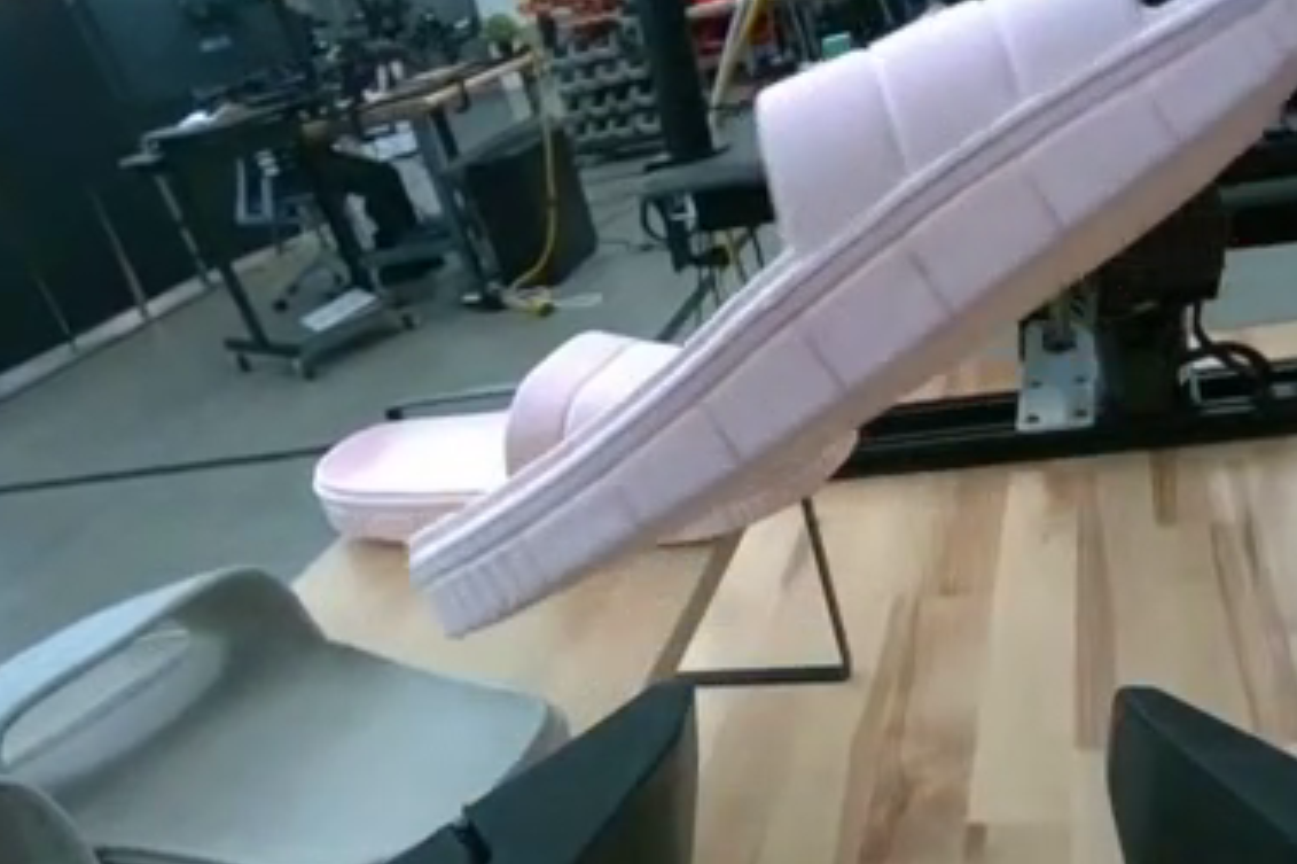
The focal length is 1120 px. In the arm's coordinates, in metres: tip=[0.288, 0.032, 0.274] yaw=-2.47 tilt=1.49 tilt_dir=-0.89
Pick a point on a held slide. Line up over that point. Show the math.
Held slide: at (968, 218)
Where the gripper would land: below the image
Error right in the image ~ 0.025 m
Error up in the image ~ 0.115 m
Image right, in the arm's axes = (cos(yaw), sin(yaw)) = (cos(-2.47), sin(-2.47)) = (-0.783, -0.622)
Image up, in the arm's axes = (-sin(yaw), cos(yaw)) = (0.622, -0.783)
Move = error right * image right + error up * image up = 0.025 * (-0.783, -0.622) + 0.115 * (0.622, -0.783) = (0.052, -0.106) m
Goal = tip + move = (0.288, 0.032) + (0.052, -0.106) = (0.340, -0.074) m
Length of the move = sqrt(0.052**2 + (-0.106)**2) = 0.118 m
Lined up before the move (within 0.02 m)? 0.118 >= 0.02, so no
